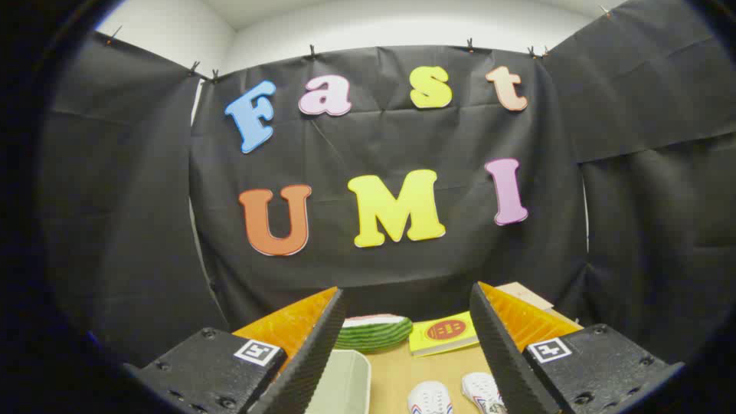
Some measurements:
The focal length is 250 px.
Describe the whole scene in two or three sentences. A wide-angle view shows black cloth hung around a work area, with large colorful letters spelling "Fast UMI" on the back cloth. Two gripper fingers with orange parts and square black-and-white markers reach in from the bottom. Between and beyond them are a pale tray, a green striped object, a yellow book and a pair of white shoes.
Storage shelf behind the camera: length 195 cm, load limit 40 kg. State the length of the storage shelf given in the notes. 195 cm
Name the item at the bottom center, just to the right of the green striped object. It is a yellow book or booklet with a red design on its cover.
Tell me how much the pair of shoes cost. The photo doesn't show what the shoes cost, so I can't tell.
Find the depth of the yellow booklet at (444, 333). A rough figure will do. 26 inches
